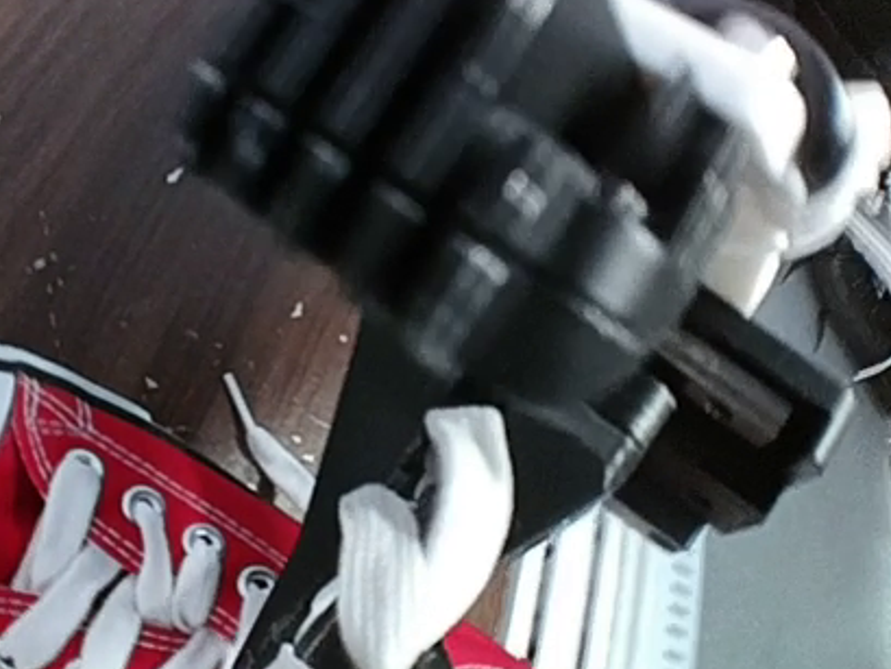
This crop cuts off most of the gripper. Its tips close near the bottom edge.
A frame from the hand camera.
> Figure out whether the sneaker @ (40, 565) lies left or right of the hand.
The sneaker @ (40, 565)? left.
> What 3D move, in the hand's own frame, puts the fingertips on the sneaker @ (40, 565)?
The gripper should go 7.2 cm left, 2.5 cm down and 3.3 cm forward.
